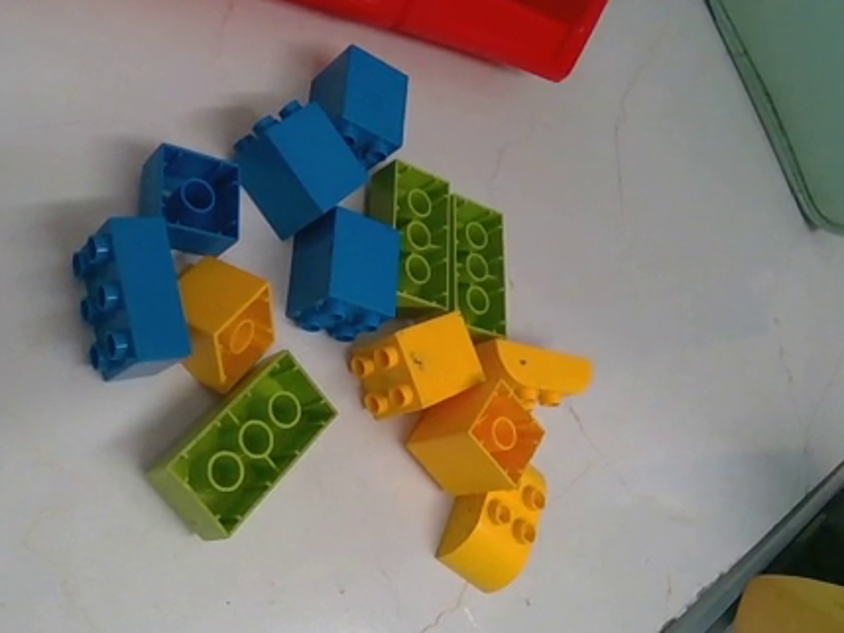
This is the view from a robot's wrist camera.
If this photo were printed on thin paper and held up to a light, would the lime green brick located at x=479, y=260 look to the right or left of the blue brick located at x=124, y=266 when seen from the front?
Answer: right
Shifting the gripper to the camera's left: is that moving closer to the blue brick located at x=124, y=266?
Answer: yes
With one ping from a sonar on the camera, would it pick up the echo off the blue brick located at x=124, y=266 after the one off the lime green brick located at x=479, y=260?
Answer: no
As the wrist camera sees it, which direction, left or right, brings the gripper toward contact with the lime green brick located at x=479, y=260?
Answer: right
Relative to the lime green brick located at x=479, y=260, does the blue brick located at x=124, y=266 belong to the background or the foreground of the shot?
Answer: the foreground
